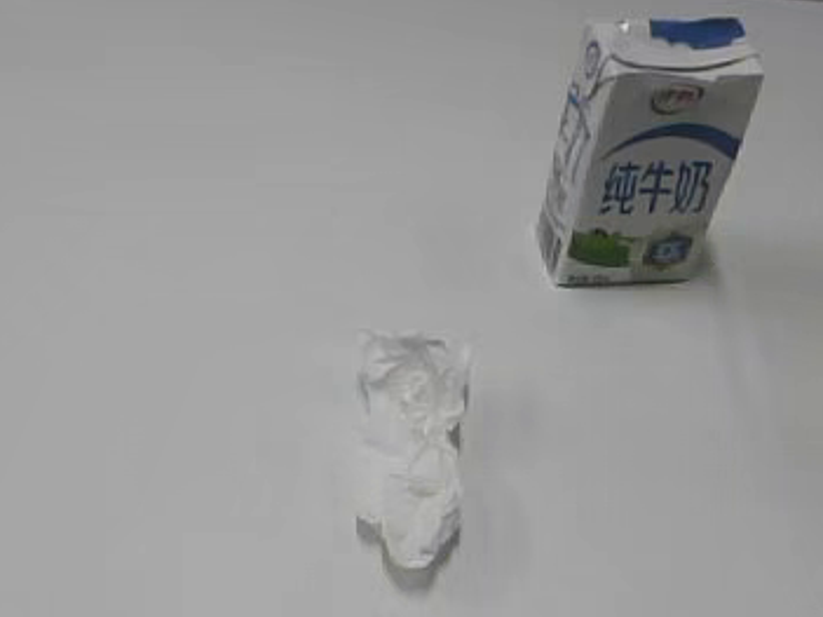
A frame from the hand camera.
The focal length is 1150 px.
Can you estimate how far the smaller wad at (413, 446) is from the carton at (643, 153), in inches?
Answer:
6.0 inches
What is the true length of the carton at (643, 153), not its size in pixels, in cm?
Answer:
10.9 centimetres
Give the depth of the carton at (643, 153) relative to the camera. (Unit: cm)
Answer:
45.4 centimetres
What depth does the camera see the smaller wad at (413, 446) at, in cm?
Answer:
41.0 centimetres
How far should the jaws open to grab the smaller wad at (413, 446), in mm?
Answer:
37 millimetres
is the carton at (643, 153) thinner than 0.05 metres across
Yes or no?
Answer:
No
